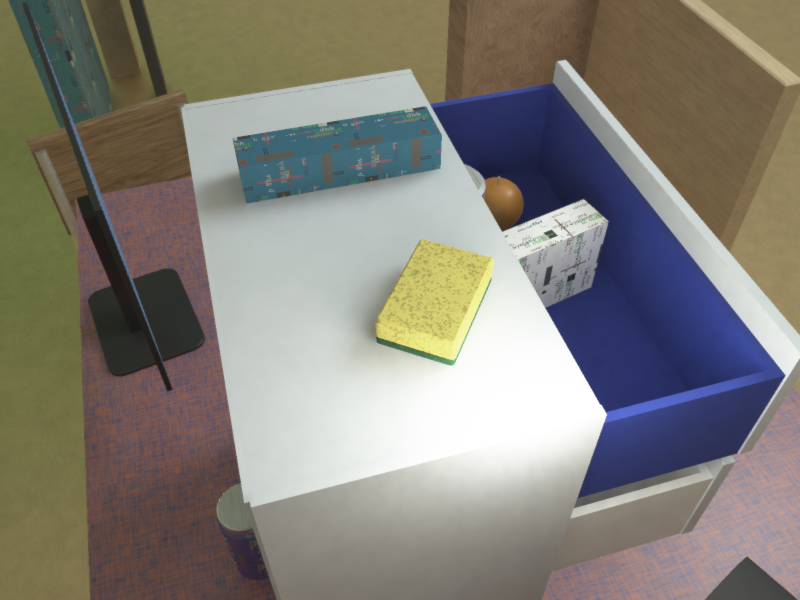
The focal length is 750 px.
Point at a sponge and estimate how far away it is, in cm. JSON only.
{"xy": [434, 302], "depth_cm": 53.2}
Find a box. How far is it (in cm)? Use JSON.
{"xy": [337, 153], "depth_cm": 63.3}
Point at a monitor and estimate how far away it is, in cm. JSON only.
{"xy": [152, 287], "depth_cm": 140.5}
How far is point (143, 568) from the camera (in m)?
1.049
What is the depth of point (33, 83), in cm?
363.1
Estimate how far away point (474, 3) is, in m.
2.204
